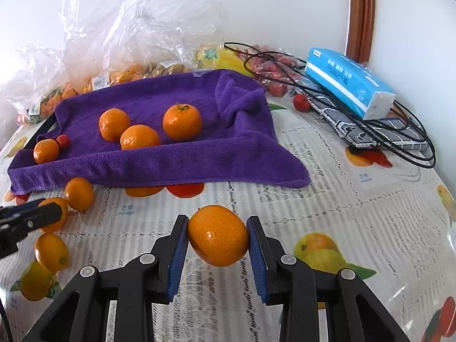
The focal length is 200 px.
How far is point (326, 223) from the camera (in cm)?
15.1
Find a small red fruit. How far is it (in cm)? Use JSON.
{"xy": [63, 143], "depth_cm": 22.5}
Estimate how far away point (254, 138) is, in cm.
17.1
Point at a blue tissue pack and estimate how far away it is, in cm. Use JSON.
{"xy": [367, 95], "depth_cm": 21.4}
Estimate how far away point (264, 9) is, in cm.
37.4
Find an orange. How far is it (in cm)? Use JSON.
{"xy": [218, 236], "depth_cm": 9.8}
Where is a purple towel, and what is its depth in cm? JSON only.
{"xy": [236, 146], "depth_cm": 17.1}
